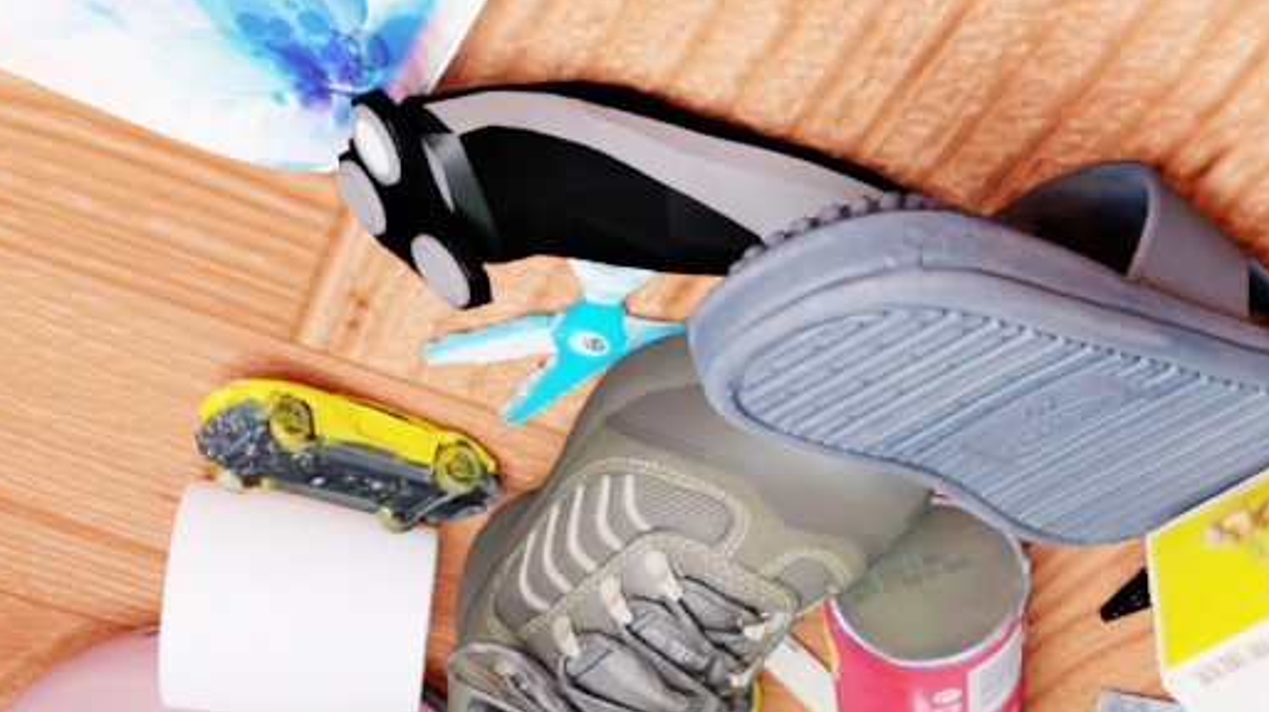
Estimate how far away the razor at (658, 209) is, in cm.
59.8
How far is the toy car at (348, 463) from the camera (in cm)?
75.4
